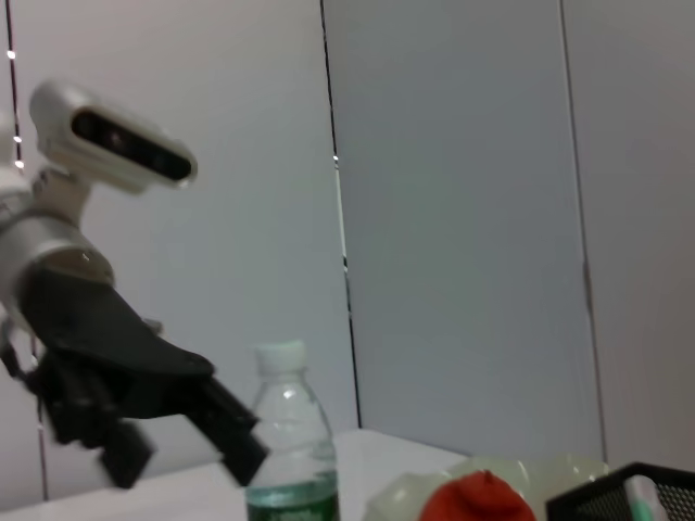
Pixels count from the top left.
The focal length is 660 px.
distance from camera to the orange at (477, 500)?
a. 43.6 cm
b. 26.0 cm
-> a
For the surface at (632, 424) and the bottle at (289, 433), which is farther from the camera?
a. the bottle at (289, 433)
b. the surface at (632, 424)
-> b
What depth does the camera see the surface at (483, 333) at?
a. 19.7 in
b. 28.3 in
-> b
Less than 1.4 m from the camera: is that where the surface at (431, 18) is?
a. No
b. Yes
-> b
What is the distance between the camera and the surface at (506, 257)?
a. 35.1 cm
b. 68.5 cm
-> b
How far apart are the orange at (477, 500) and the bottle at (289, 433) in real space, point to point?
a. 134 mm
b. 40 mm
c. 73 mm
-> a
